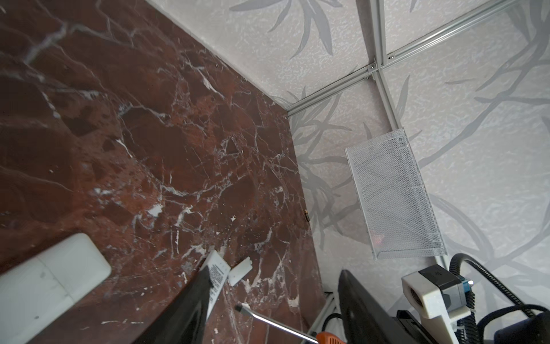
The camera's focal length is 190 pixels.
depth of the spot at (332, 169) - 78.8 centimeters
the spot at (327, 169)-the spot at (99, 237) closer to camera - the spot at (99, 237)
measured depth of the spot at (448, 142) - 60.8 centimeters
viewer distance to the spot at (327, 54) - 64.2 centimeters
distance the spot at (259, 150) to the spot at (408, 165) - 46.6 centimeters
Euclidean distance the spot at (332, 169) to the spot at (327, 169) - 2.1 centimeters
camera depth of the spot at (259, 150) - 56.5 centimeters
